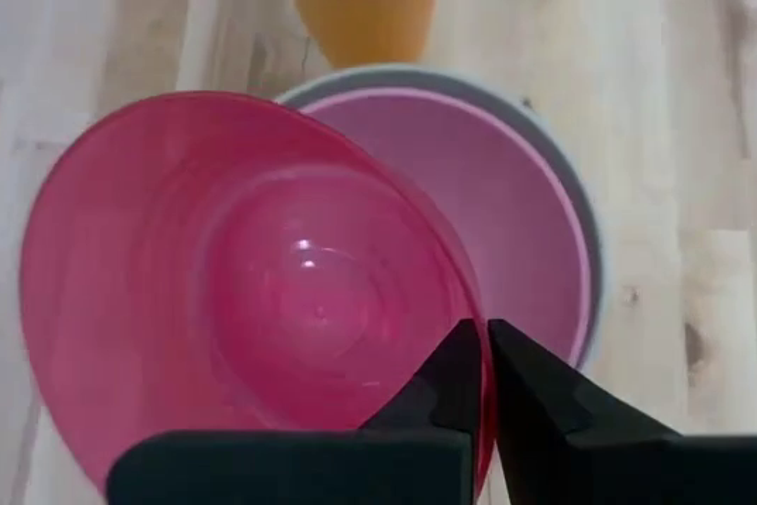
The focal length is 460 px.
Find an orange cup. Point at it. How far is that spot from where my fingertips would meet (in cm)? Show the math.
Where the fingertips would meet: pixel (483, 336), depth ≈ 10.9 cm
Orange cup: pixel (365, 30), depth ≈ 20.6 cm
Ahead = object depth - fingertip depth = 20.6 - 10.9 = 9.7 cm
Right of the fingertips ≈ -4.4 cm
Down from the fingertips ≈ -12.2 cm
Straight-line distance = √(ahead² + right² + down²) = √(9.7² + (-4.4)² + (-12.2)²) = 16.2 cm
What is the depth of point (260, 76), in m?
0.28
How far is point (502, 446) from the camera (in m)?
0.09
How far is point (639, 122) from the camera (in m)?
0.28
